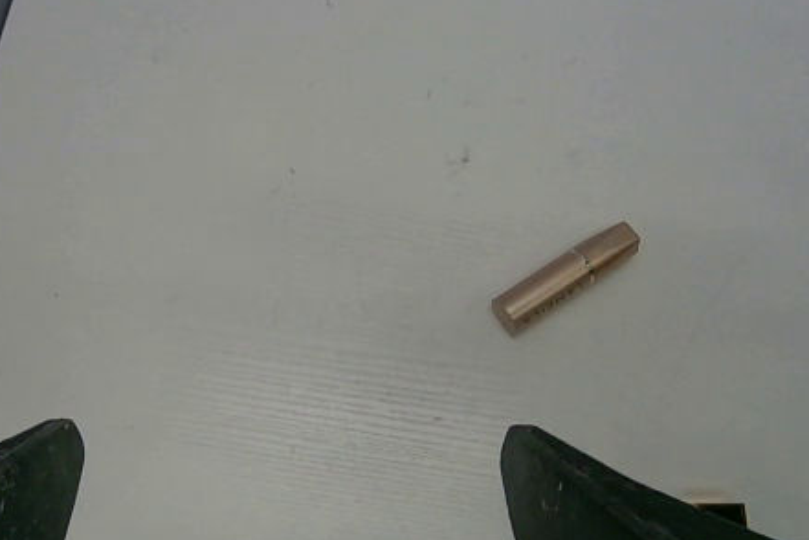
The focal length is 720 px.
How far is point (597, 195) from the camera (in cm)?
38.3
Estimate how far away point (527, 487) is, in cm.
13.5
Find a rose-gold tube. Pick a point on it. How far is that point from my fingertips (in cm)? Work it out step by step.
Where the fingertips would meet: at (290, 437), depth ≈ 14.9 cm
Rose-gold tube: at (567, 274), depth ≈ 35.7 cm
Forward = object depth - fingertip depth = 35.7 - 14.9 = 20.8 cm
Right of the fingertips ≈ 13.0 cm
Down from the fingertips ≈ -5.7 cm
Total distance = sqrt(forward^2 + right^2 + down^2) = sqrt(20.8^2 + 13.0^2 + (-5.7)^2) = 25.2 cm
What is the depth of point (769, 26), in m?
0.398
